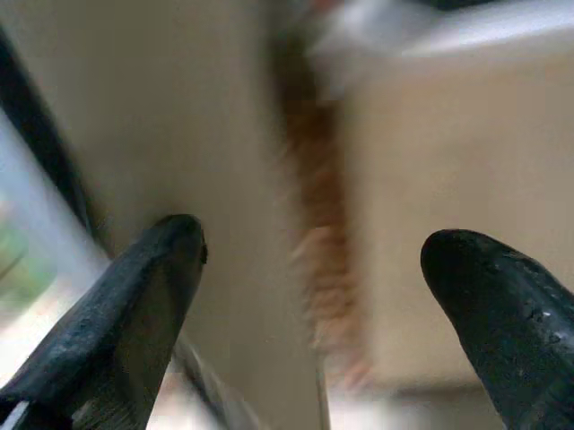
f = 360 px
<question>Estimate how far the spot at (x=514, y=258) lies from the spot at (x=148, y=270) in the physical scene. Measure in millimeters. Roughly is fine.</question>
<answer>74 mm</answer>
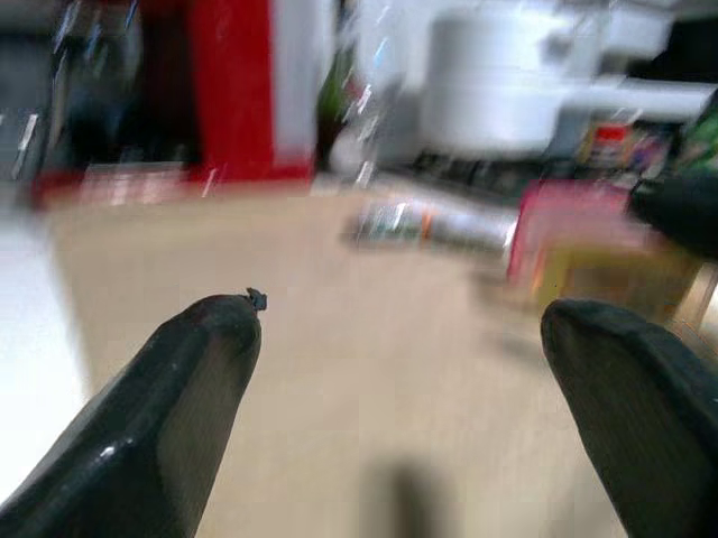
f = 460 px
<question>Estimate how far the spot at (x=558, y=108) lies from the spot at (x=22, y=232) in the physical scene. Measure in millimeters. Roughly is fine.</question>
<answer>612 mm</answer>
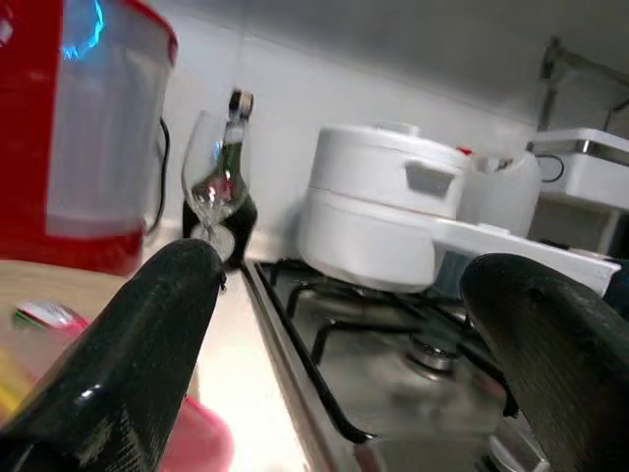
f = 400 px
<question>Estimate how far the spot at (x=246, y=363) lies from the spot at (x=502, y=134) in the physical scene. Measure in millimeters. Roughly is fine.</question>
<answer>698 mm</answer>
